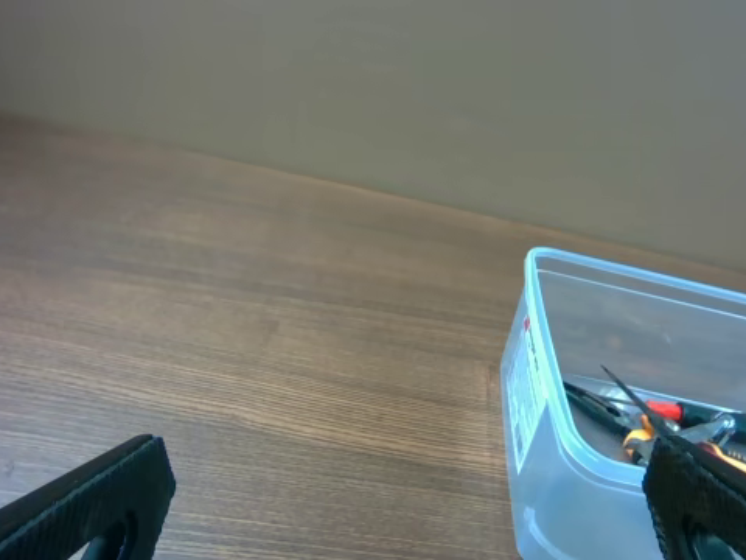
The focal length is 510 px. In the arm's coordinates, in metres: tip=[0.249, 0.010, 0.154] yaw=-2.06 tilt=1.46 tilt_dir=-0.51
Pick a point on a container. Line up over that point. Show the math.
Container: pixel (536, 389)
Where the gripper would land: below the picture
Offset right in the picture ≈ 0.085 m
Offset up in the picture ≈ 0.126 m
Picture right, in the arm's axes = (cos(yaw), sin(yaw)) = (cos(-2.06), sin(-2.06)) = (-0.470, -0.883)
Picture up, in the arm's axes = (-sin(yaw), cos(yaw)) = (0.883, -0.470)
Move = offset right × picture right + offset up × picture up = 0.085 × (-0.470, -0.883) + 0.126 × (0.883, -0.470) = (0.071, -0.134) m
Target = tip + move = (0.249, 0.010) + (0.071, -0.134) = (0.320, -0.124) m
Length of the move = √(0.071² + (-0.134)²) = 0.152 m
Lined up before the move (within 0.02 m)? 0.152 ≥ 0.02, so no
